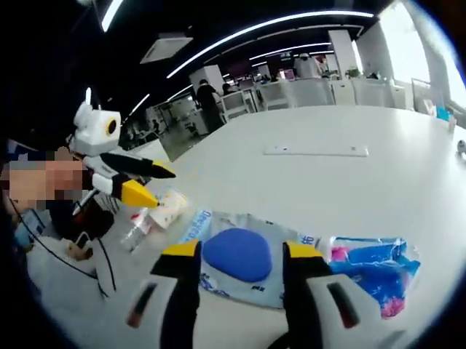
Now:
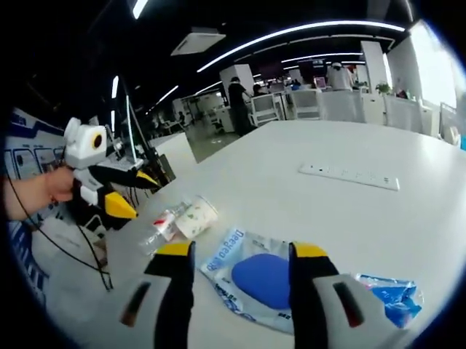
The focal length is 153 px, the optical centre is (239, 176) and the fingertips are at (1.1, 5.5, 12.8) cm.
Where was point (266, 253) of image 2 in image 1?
[233, 228]
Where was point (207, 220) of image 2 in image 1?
[177, 207]
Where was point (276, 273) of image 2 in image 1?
[247, 246]
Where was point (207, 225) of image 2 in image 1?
[179, 212]
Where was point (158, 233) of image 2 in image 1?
[135, 227]
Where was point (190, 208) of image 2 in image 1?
[161, 198]
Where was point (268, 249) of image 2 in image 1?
[235, 224]
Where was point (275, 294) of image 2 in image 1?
[248, 267]
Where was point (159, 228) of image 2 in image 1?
[136, 222]
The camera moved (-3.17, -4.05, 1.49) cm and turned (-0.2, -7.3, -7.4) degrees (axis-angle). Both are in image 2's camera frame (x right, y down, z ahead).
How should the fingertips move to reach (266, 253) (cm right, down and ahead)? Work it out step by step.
Same point in image 1: (233, 228)
Lens distortion: too large to triangulate
Estimated depth ≈ 21.8 cm
Right of the camera ≈ 4.2 cm
Down from the camera ≈ 12.2 cm
Offset = (right, down, depth) − fingertips = (4.2, 12.2, 21.8) − (1.1, 5.5, 12.8) = (3.1, 6.7, 9.0) cm
Would closing now pinch that exact spot? no
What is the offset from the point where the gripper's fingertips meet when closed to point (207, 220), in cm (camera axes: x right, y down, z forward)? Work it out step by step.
Same point in image 1: (177, 207)
Lens distortion: small
Corrected for the turn = (177, 207) rotated by (0.2, 7.3, 7.4) degrees = (195, 198)
Disparity in y = 198 − 220 = -22 px
Pixels from centre = 198 − 176 = 22 px
Depth = (focal length × move down − pixels from centre × move ahead) / disparity = (153 × (-4.05) − 22 × 1.49) / (-22) = (-619.65 − 32.78) / (-22) = -652.43 / (-22) = 29.7 cm
Right of the camera ≈ -6.6 cm
Down from the camera ≈ 9.0 cm
Offset = (right, down, depth) − fingertips = (-6.6, 9.0, 29.7) − (1.1, 5.5, 12.8) = (-7.7, 3.5, 16.9) cm
Would closing now pinch that exact spot? no
